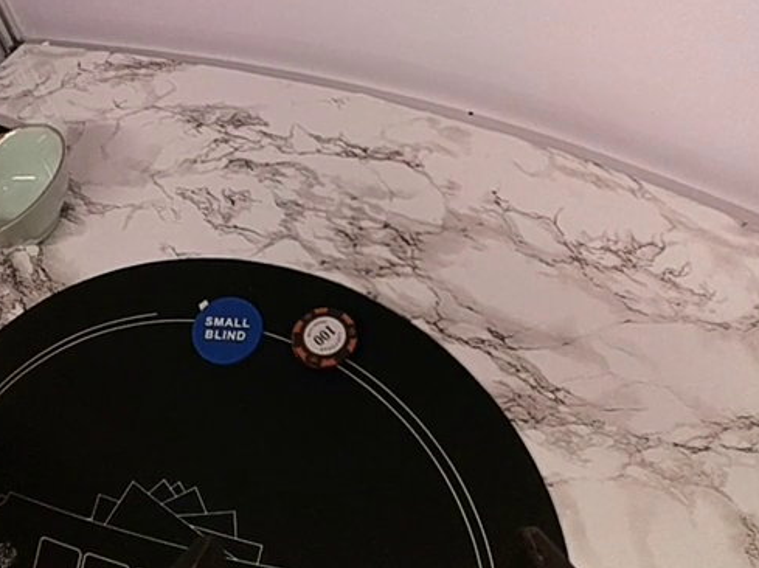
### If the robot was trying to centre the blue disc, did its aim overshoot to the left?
no

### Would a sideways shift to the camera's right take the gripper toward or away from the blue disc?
away from

